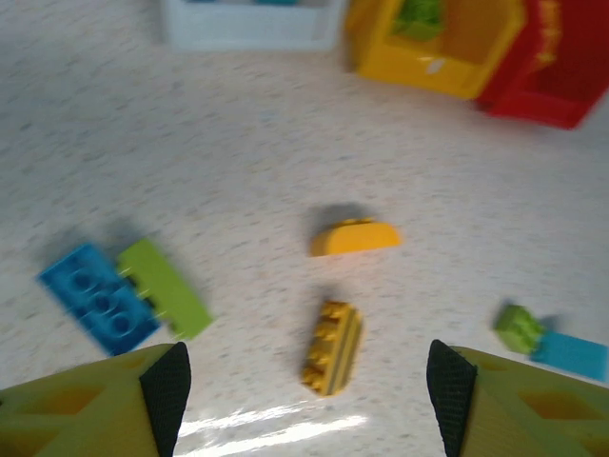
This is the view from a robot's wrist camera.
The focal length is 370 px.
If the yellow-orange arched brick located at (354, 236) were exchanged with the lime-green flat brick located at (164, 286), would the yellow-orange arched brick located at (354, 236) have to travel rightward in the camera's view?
no
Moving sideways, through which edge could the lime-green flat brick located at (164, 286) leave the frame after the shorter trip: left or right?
left
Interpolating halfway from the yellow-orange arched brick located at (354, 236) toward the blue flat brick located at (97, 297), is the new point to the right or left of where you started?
left
